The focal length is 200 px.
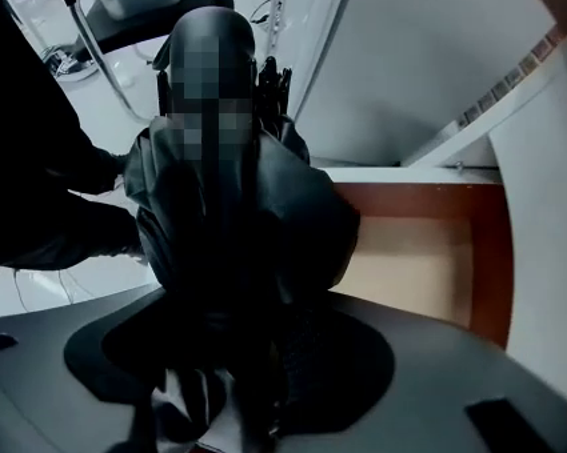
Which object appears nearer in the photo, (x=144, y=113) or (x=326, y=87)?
(x=326, y=87)

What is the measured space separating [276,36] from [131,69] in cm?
72.6

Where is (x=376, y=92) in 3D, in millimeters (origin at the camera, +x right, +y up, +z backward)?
(257, 320, -443)

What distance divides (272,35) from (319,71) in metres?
0.56

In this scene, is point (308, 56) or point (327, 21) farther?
point (308, 56)

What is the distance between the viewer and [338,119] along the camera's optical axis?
55.2cm

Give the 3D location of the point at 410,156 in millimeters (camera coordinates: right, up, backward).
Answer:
(522, 254, -760)

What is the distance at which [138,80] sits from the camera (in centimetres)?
61.0

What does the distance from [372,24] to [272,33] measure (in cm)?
63.0

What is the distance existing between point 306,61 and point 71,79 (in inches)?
45.89

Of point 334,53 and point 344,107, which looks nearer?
point 334,53

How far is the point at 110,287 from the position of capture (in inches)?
26.79

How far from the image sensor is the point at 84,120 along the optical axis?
1.808 ft

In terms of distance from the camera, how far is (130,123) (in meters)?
0.62

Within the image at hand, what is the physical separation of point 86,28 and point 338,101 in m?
0.68

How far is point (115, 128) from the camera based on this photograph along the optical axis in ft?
1.98

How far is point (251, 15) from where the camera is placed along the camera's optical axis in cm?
79.9

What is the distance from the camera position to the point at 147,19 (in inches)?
10.37

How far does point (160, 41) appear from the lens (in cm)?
61.8

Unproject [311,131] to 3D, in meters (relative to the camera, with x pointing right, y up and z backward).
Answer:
(0.101, 0.298, -0.611)

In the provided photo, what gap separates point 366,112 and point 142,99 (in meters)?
0.90
